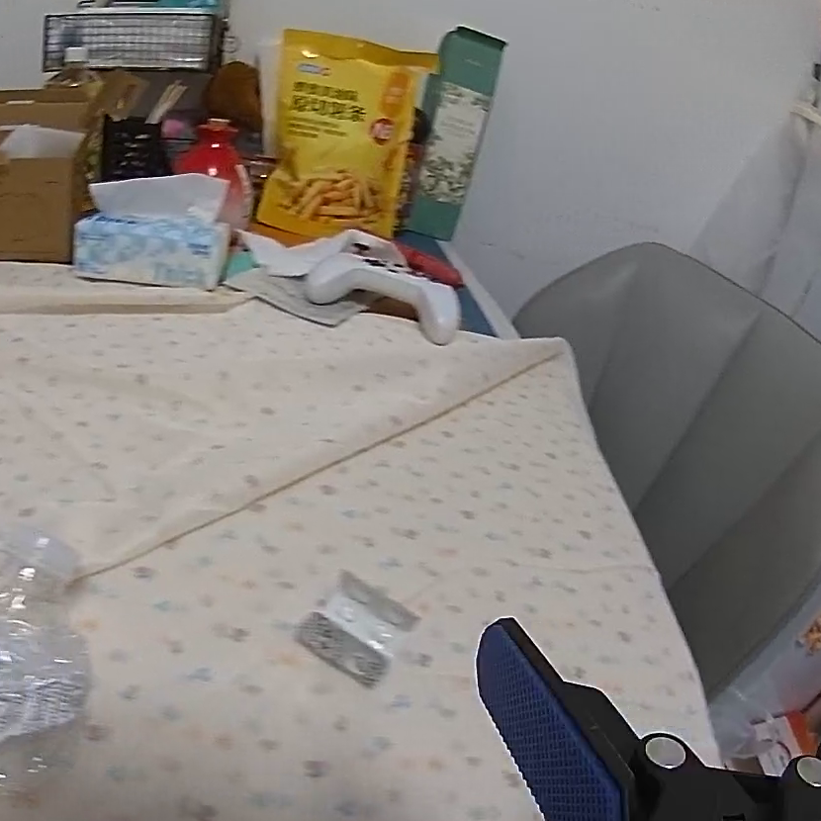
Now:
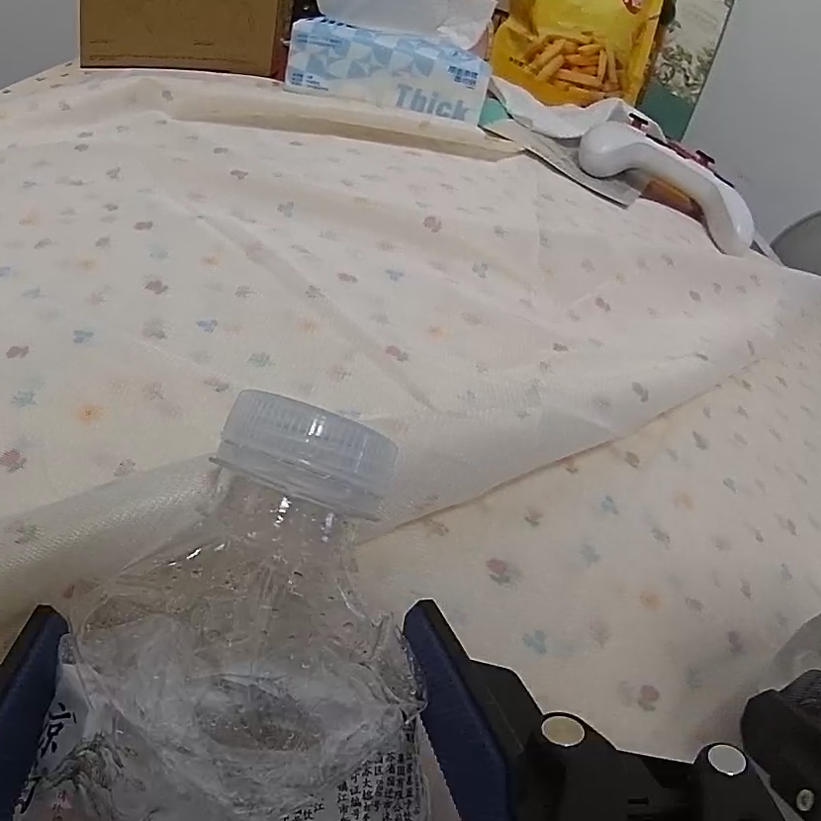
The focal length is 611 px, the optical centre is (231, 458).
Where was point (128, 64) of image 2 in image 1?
out of view
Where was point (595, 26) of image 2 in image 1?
[348, 163]
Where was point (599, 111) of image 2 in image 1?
[335, 243]
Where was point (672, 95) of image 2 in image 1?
[438, 202]
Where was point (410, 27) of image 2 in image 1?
[164, 212]
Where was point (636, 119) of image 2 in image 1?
[360, 246]
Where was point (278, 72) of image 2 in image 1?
[71, 259]
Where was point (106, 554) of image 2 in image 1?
out of view
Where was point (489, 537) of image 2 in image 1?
[137, 557]
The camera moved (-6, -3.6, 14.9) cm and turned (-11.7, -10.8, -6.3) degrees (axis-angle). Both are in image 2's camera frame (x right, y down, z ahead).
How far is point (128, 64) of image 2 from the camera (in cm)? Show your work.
Same point in image 1: out of view, so can't triangulate
Depth ≈ 40.8 cm
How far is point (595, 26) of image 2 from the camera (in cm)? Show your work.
Same point in image 1: (348, 163)
Lens distortion: too large to triangulate
Depth ≈ 43.2 cm
